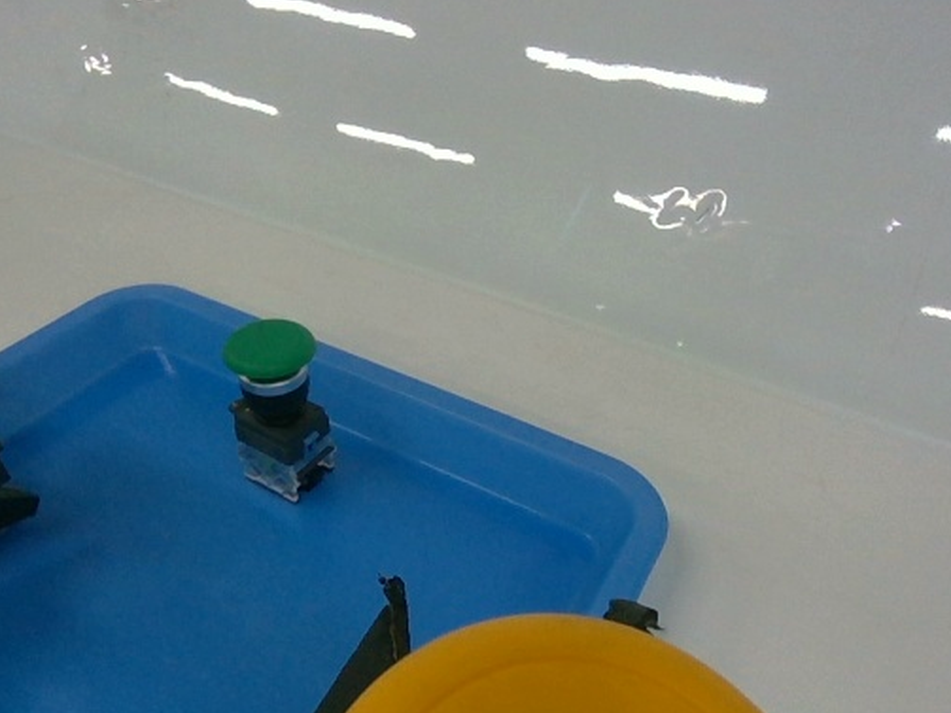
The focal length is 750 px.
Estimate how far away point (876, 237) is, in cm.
39.7
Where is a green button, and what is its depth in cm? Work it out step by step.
Position in the image: (271, 348)
Endpoints: (224, 350), (314, 350)
Size in pixels = 314 - 224 = 90 px
Physical size ≈ 3.7 cm
Depth = focal length * physical size / size in pixels = 750 * 3.7 / 90 = 30.8 cm
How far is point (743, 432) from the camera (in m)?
0.397
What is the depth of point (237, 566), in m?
0.321
